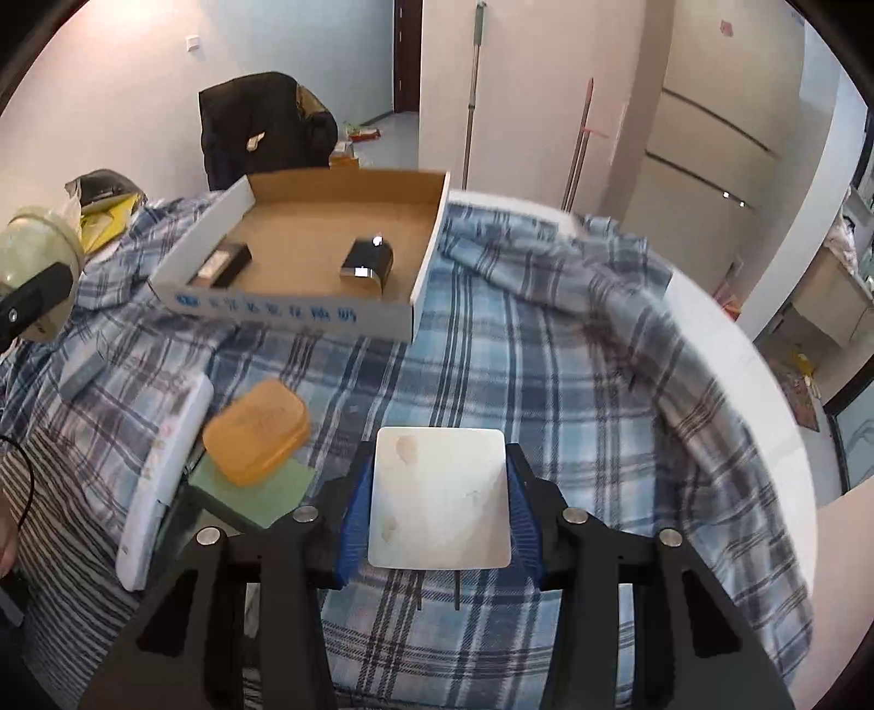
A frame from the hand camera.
Input: The white plug adapter and the small black case: which of them is farther from the lens?
[A] the white plug adapter
[B] the small black case
Output: B
Input: What gripper opening do I need for the small black case?
[A] 15 millimetres
[B] 33 millimetres
[C] 22 millimetres
Output: B
Input: Measure how far the orange soap box @ x=257, y=432 and the open cardboard box @ x=306, y=312 are from each other.
[A] 87 millimetres
[B] 138 millimetres
Output: A
Input: Is the orange soap box @ x=257, y=432 or is the open cardboard box @ x=306, y=312 the farther one from the camera?
[A] the open cardboard box
[B] the orange soap box
Output: A
